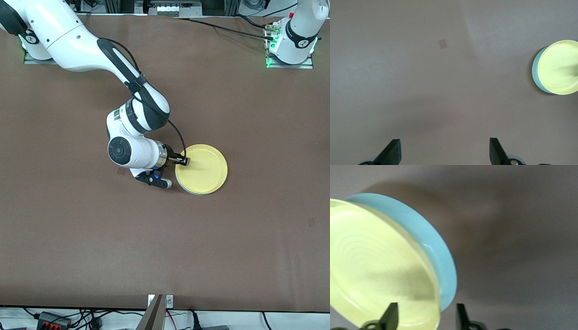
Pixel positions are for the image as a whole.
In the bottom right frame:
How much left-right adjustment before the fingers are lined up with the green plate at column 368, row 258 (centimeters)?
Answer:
6.6 cm left.
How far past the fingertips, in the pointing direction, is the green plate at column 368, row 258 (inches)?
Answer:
Approximately 1.0 in.
